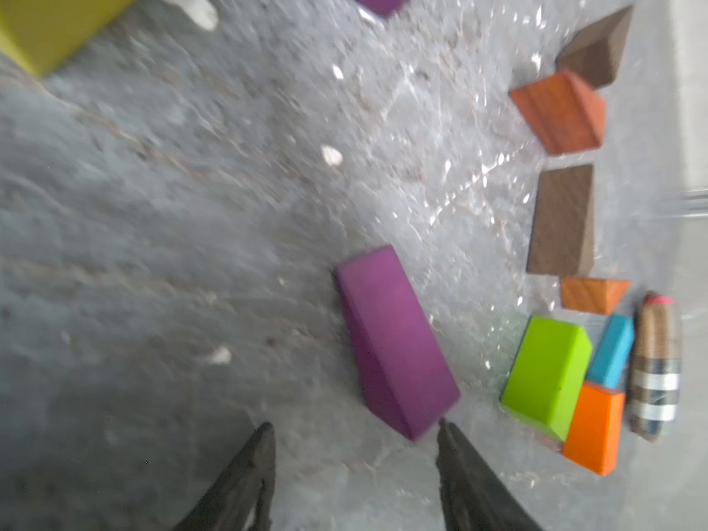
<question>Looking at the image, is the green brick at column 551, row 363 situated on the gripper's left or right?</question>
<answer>right</answer>
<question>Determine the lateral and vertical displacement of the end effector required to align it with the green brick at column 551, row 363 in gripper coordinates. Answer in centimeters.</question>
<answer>right 11.4 centimeters, then down 4.3 centimeters</answer>
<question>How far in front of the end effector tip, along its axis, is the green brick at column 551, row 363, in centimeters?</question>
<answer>7.6 centimeters</answer>
